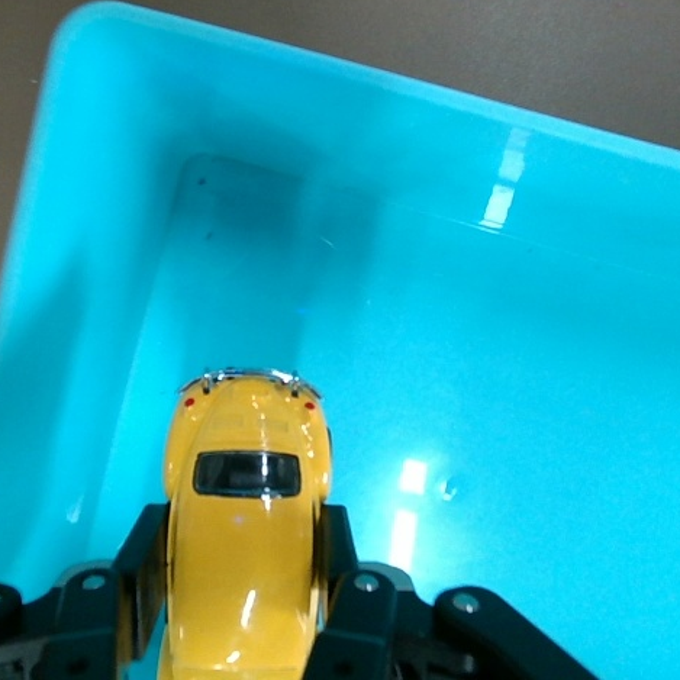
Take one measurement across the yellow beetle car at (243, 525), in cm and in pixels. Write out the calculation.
Actual size ≈ 3.8 cm
Endpoints: (168, 523), (318, 528)
Size in the image = sqrt((318 - 168)^2 + (528 - 523)^2) = 150 px
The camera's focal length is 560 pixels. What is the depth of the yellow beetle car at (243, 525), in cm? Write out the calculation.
Distance from the camera = focal length * actual size / size in the image = 560 * 3.8 / 150 = 14.2 cm
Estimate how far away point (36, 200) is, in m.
0.142
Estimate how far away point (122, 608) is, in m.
0.112
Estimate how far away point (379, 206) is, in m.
0.232
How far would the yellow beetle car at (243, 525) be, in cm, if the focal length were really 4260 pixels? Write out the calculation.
Distance from the camera = focal length * actual size / size in the image = 4260 * 3.8 / 150 = 107.9 cm
